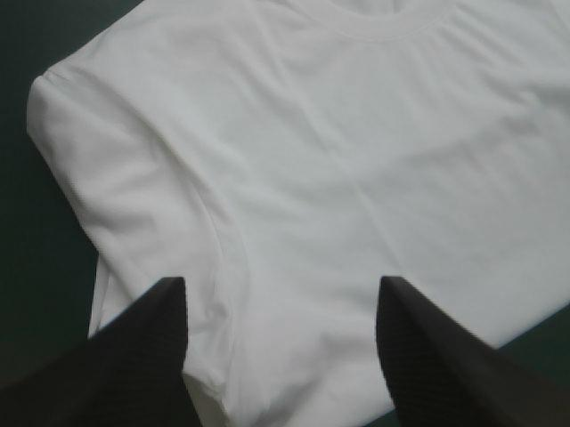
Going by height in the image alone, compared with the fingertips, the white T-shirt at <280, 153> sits higher.
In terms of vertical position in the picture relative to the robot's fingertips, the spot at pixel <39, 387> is further down.
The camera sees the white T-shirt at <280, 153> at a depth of 29.8 centimeters.
